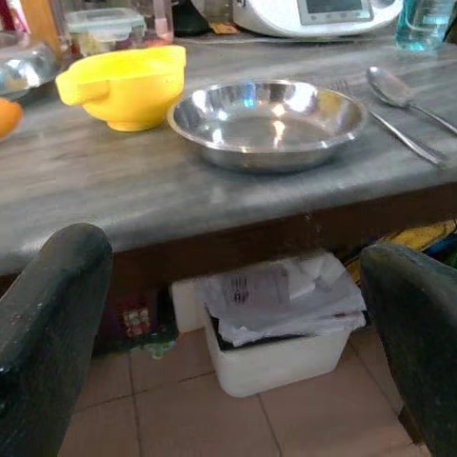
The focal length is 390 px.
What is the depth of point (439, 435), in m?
0.07
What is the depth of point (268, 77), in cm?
49.0
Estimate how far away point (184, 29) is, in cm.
71.1
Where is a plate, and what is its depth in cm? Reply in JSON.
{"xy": [268, 118], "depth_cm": 34.3}
